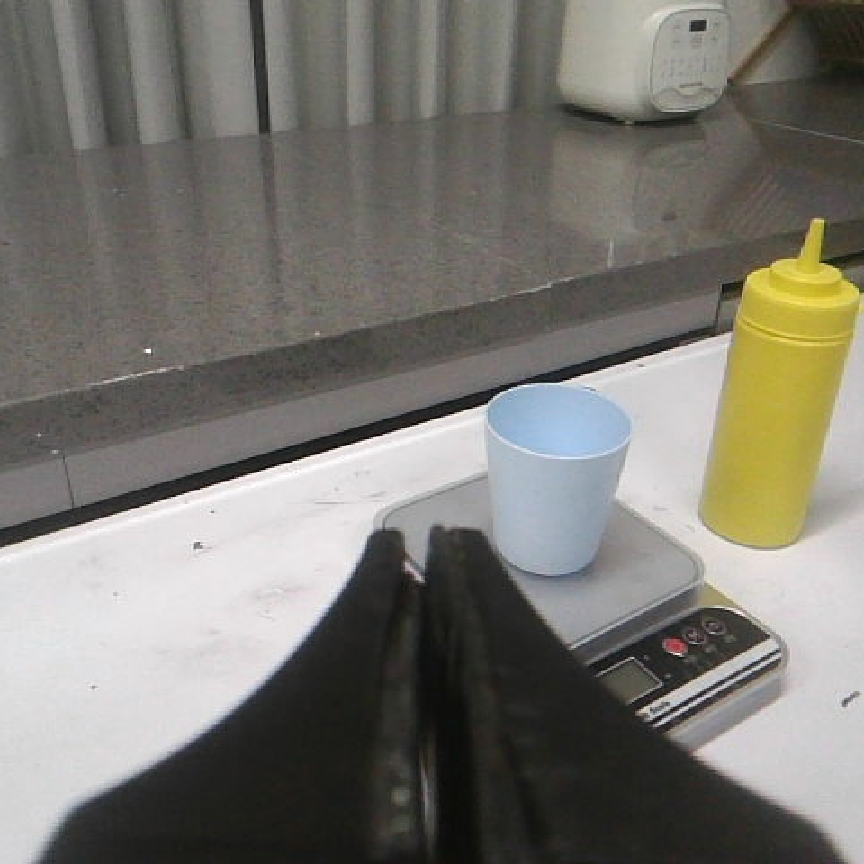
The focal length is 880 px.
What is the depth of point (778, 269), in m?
0.503
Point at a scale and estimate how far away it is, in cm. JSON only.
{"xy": [675, 648], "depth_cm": 44.9}
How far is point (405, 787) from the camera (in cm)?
6.9
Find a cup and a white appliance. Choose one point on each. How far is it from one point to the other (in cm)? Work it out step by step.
Cup: at (557, 436), depth ≈ 48.5 cm
White appliance: at (639, 58), depth ≈ 119.6 cm
Offset in the image plane ≈ 51.9 cm
Depth offset = 119.6 − 48.5 = 71.1 cm
Total distance = √(offset in the image plane² + depth offset²) = √(51.9² + 71.1²) = 88.0 cm
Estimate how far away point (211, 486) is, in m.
0.611
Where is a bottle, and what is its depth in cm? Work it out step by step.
Position in the image: (796, 319)
Edge pixels: (736, 317), (845, 364)
Span in the image = √((845 − 736)² + (364 − 317)²) = 119 px
True span ≈ 6.7 cm
Depth = focal length × true span ÷ span in the image = 880 × 6.7 ÷ 119 = 49.5 cm
